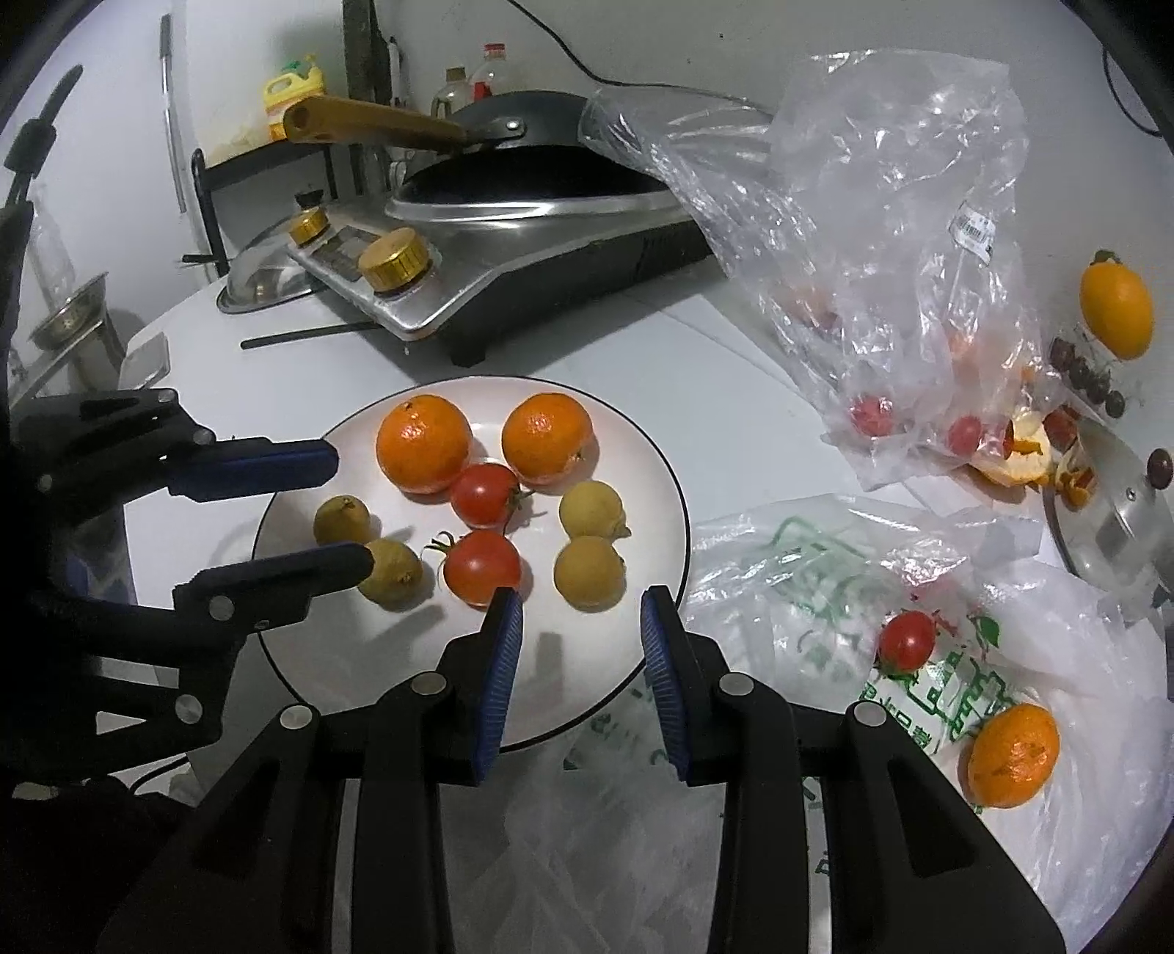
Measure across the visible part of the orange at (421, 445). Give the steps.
Actual size ≈ 4.2 cm
Opposite edges: (393, 482), (453, 405)
Apparent size = √((453 − 393)² + (482 − 405)²) = 98 px
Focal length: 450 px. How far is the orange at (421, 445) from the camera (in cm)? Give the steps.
Distance = focal length × actual size ÷ apparent size = 450 × 4.2 ÷ 98 = 19.3 cm
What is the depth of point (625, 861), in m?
0.106
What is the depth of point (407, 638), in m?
0.155
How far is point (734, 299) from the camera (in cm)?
36.4
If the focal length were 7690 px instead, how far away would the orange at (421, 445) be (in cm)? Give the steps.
Distance = focal length × actual size ÷ apparent size = 7690 × 4.2 ÷ 98 = 329.6 cm
